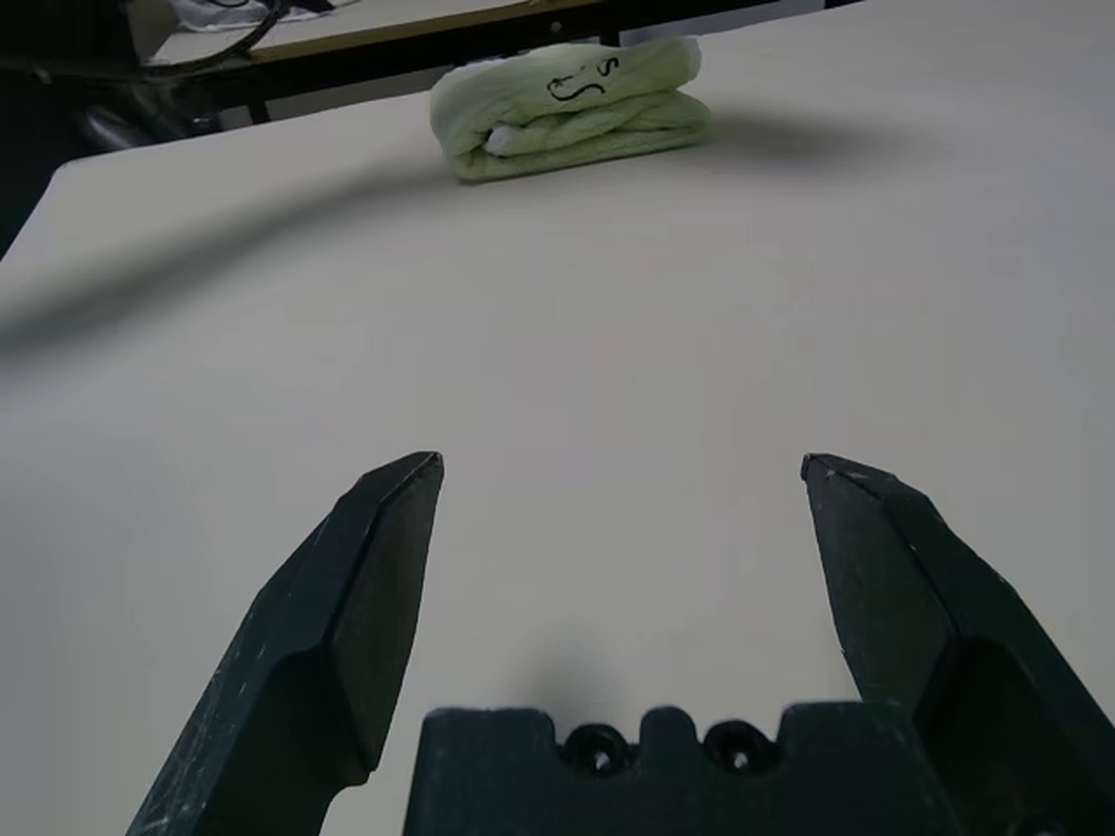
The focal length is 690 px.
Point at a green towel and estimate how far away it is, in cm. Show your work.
Pixel: (563, 105)
Edges: (434, 128), (679, 85)
Span in the image = sqrt((679 - 434)^2 + (128 - 85)^2) = 249 px
True span: about 15.7 cm
Depth = focal length * true span / span in the image = 690 * 15.7 / 249 = 43.5 cm
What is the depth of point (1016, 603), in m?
0.081
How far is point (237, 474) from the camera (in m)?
0.227
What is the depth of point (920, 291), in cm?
27.7
